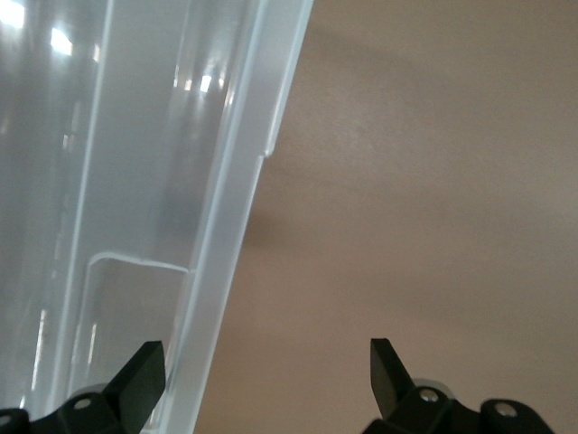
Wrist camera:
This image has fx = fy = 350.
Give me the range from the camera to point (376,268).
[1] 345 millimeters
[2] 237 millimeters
[1]
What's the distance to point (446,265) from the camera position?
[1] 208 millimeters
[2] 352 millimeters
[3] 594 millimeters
[2]
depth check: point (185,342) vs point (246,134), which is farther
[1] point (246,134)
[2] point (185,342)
[2]
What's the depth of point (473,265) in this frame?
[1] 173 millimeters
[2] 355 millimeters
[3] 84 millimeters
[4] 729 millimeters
[2]
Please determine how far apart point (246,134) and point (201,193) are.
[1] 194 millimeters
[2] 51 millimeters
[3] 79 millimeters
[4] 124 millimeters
[1]
